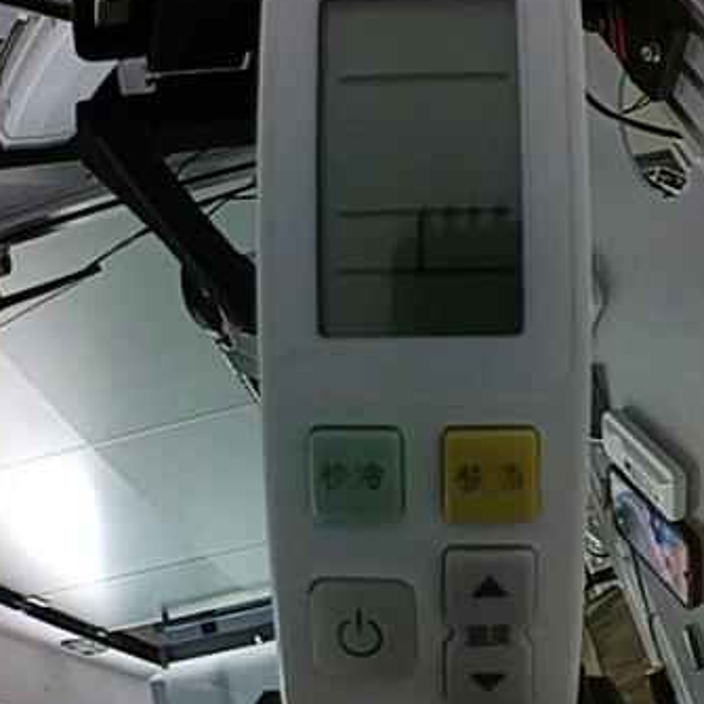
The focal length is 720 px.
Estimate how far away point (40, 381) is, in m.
1.510
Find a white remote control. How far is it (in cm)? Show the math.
Pixel: (427, 251)
Edges: (261, 396), (587, 396)
Size in pixels = 587 - 261 = 326 px
Actual size ≈ 3.5 cm
Depth = focal length · actual size / size in pixels = 720 · 3.5 / 326 = 7.7 cm
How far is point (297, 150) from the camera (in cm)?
7.4
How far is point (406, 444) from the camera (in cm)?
7.6
